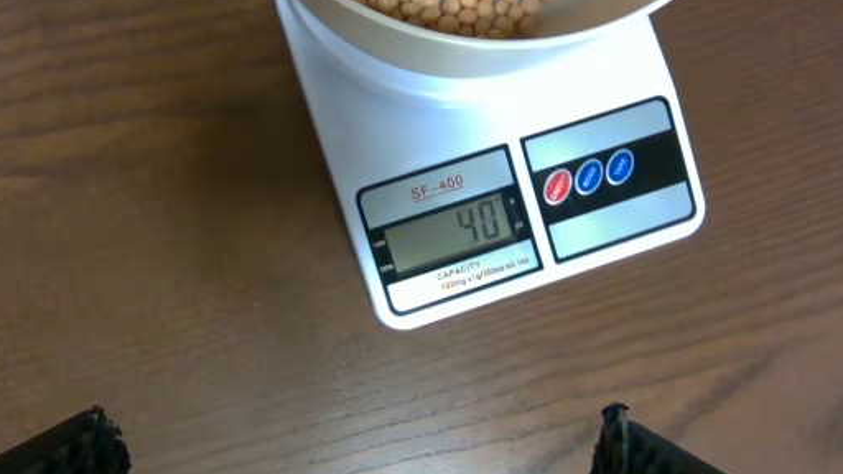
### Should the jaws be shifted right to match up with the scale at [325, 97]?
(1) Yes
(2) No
(2) No

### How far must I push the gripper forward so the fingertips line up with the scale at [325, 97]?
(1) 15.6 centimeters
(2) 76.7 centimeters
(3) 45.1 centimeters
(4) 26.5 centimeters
(1) 15.6 centimeters

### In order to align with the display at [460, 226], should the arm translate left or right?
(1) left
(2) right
(2) right

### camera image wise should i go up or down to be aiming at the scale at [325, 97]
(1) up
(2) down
(1) up

